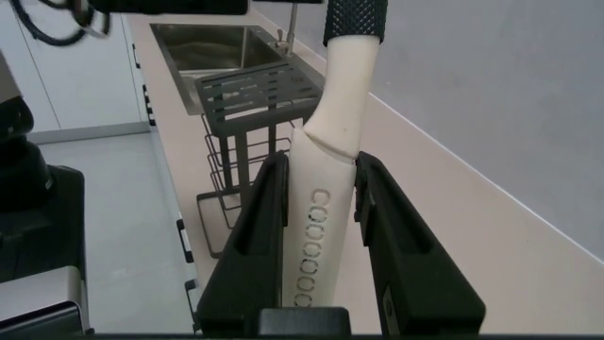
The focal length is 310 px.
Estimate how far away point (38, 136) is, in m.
1.588
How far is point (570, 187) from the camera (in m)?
0.510
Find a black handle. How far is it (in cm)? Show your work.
Position in the image: (355, 18)
Edges: (326, 23), (385, 23)
Size in pixels = 385 - 326 = 59 px
Actual size ≈ 2.1 cm
Distance = focal length × actual size / size in pixels = 310 × 2.1 / 59 = 11.0 cm
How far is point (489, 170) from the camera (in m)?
0.623
